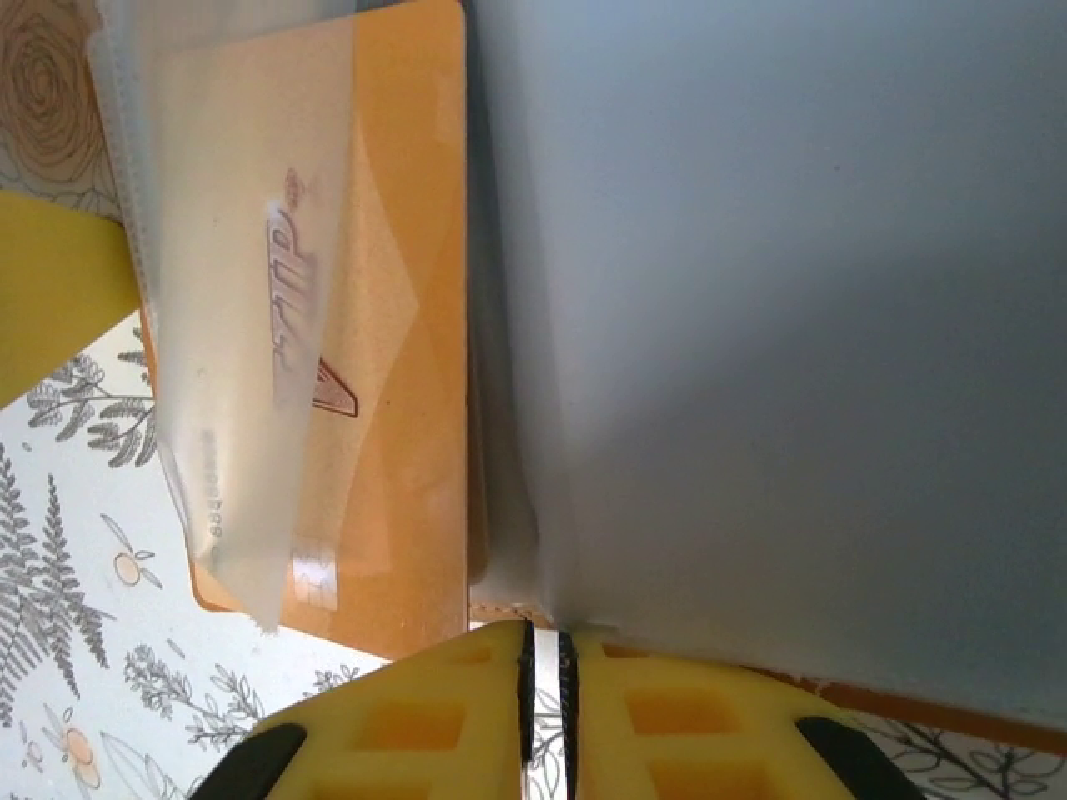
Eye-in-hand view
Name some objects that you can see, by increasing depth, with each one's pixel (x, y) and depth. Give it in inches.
1. gray plastic folder: [784, 284], 3.1 in
2. orange notebook: [379, 565], 3.6 in

